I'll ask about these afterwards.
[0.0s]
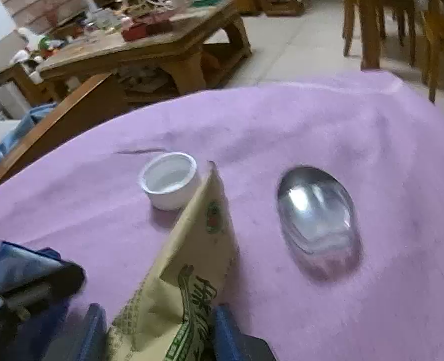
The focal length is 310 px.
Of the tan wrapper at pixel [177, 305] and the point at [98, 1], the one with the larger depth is the point at [98, 1].
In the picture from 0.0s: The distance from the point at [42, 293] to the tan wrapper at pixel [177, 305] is 0.2 ft.
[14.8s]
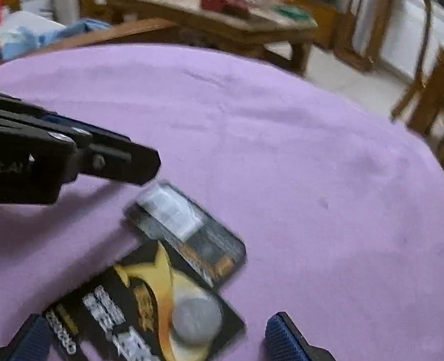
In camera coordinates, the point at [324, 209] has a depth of 0.5 ft.
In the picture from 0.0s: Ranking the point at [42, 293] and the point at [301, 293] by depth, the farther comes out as the point at [301, 293].
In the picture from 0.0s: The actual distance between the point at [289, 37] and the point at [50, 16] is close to 8.8 ft.
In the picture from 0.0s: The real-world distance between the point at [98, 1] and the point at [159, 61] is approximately 9.3 ft.
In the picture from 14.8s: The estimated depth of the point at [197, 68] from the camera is 0.8 ft.
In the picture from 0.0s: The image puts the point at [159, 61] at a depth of 4.9 ft.
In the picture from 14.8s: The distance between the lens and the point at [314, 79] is 7.1 ft.
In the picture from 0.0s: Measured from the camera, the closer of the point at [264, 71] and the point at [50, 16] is the point at [264, 71].
